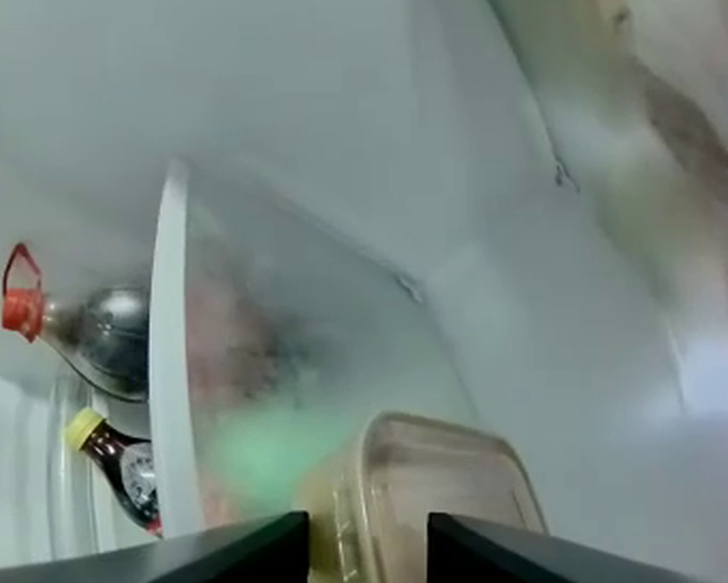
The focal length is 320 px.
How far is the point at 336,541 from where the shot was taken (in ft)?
0.266

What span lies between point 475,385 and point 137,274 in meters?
0.317

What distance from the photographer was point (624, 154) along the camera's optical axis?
15.3 centimetres

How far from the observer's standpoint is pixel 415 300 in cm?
37.4

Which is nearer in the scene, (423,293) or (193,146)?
(193,146)

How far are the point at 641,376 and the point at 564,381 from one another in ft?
0.214

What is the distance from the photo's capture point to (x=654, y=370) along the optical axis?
0.652 feet

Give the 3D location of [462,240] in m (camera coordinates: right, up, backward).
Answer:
(0.102, 0.056, -0.335)

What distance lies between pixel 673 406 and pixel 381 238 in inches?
11.35

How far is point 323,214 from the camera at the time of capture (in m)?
0.266

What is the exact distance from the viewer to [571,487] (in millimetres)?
208

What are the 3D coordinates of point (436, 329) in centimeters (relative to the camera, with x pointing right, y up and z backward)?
(8.2, -4.2, -35.5)

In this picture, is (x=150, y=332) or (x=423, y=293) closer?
(x=150, y=332)

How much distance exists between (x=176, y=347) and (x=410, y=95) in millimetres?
204

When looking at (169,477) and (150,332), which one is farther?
(150,332)

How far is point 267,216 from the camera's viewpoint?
24.1cm

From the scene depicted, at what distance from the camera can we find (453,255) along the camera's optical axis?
0.351m
